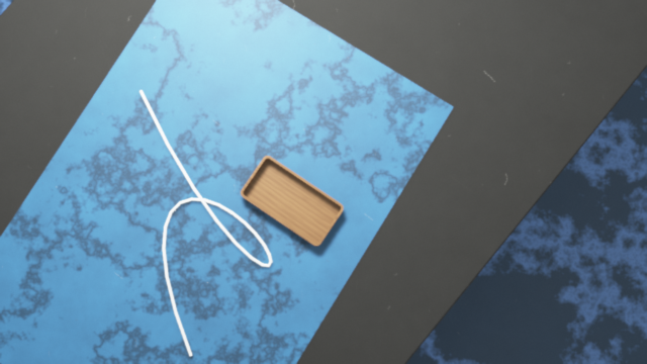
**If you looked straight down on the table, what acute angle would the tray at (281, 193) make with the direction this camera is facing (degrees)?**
54

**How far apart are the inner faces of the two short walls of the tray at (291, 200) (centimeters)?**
11

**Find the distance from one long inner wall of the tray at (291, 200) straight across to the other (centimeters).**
5

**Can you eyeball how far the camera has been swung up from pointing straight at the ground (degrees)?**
6

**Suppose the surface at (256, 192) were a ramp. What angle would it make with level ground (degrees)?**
0

